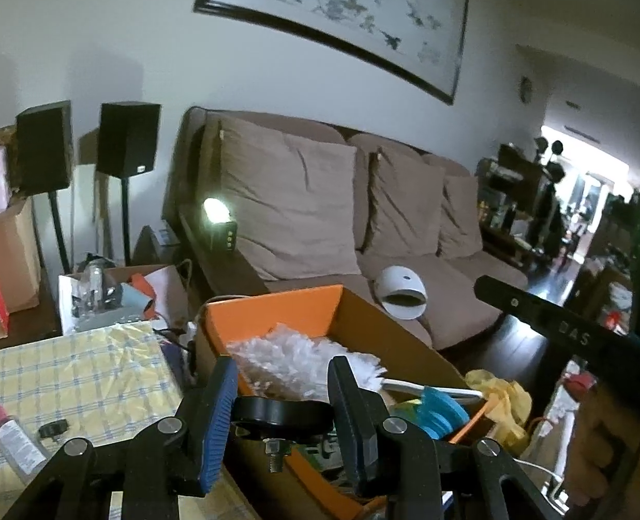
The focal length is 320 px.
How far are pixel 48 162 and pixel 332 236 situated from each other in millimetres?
930

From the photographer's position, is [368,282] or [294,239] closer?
[294,239]

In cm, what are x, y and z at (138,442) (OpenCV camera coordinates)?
(-4.4, 4.6, 6.1)

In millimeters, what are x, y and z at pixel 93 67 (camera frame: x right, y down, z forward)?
(-702, -656, 703)

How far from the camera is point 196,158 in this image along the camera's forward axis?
1019 mm

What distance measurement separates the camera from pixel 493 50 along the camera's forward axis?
1.954 m

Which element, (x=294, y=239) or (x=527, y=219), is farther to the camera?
(x=527, y=219)

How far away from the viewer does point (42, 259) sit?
2.482ft

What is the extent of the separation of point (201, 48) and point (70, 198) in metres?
0.703

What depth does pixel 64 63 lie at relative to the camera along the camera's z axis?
626 millimetres

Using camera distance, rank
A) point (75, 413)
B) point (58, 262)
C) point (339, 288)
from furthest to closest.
point (58, 262), point (339, 288), point (75, 413)

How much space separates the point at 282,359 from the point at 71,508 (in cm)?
34.5

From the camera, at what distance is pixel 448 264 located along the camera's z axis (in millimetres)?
1551

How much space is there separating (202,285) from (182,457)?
28.80 inches

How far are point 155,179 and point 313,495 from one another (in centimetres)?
112.9

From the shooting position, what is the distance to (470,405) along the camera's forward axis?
34.1 cm

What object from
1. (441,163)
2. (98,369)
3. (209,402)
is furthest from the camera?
(441,163)

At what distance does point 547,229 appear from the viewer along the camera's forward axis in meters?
3.066

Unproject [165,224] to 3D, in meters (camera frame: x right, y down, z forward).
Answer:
(-0.551, -0.137, 1.051)

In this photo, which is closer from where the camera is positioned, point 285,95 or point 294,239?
point 294,239

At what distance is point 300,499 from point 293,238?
84.4 cm

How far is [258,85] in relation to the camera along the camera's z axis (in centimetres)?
110.4

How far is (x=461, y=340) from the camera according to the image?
44.49 inches
